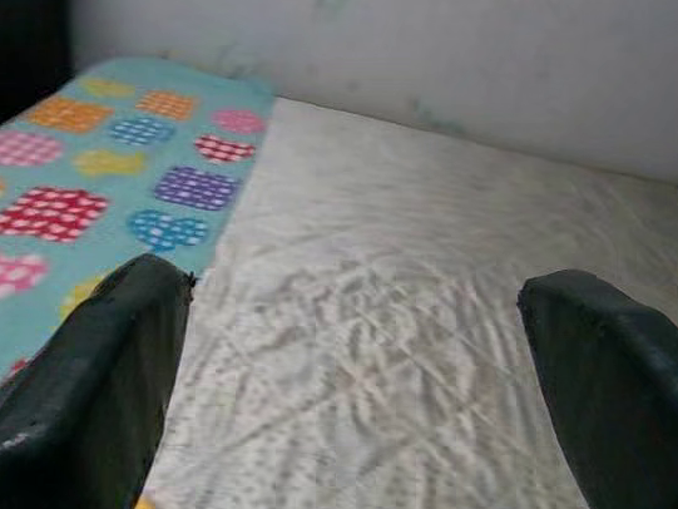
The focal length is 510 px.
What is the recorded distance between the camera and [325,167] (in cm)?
108.9

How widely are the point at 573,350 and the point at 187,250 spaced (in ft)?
2.348

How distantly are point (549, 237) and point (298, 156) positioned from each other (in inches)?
21.35

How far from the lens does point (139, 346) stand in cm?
7.2

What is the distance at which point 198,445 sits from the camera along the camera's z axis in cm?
50.2

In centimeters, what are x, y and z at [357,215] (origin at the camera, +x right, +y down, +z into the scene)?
(3.4, -7.3, 95.2)

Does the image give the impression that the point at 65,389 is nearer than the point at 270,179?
Yes

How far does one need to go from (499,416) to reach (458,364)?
8.6 centimetres

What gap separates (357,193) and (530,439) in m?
0.567

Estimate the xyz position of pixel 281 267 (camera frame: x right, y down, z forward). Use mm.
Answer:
(-87, 20, 772)

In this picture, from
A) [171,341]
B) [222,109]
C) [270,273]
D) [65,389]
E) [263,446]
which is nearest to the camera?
[65,389]

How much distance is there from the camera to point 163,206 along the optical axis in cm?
83.2

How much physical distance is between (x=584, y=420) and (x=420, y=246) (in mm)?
835

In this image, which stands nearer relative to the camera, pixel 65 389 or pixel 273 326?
pixel 65 389

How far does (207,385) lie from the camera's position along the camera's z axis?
22.21 inches

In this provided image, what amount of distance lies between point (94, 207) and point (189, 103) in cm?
48.3

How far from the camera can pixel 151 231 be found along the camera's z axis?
76.8cm

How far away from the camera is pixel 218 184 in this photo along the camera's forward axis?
927 mm

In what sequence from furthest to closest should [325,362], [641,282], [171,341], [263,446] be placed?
1. [641,282]
2. [325,362]
3. [263,446]
4. [171,341]

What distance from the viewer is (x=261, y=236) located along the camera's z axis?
83.0cm

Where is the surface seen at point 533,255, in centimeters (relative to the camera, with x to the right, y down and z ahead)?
(36.3, 0.1, 97.6)

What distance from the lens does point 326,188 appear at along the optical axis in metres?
1.015

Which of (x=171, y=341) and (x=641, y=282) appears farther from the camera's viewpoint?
(x=641, y=282)
